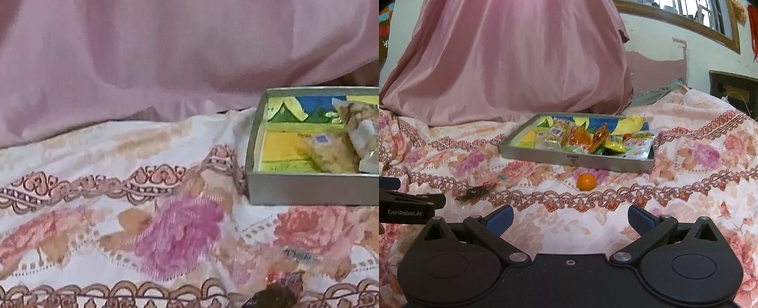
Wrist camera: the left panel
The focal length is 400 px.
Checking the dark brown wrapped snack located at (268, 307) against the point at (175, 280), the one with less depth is the dark brown wrapped snack located at (268, 307).
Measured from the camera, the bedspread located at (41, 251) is 33.4 cm away.
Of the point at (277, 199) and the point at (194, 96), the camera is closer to the point at (277, 199).
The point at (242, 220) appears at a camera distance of 34.5 cm.
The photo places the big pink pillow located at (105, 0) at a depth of 63.7 cm.
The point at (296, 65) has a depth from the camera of 68.9 cm.
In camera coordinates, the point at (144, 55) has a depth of 67.1 cm.
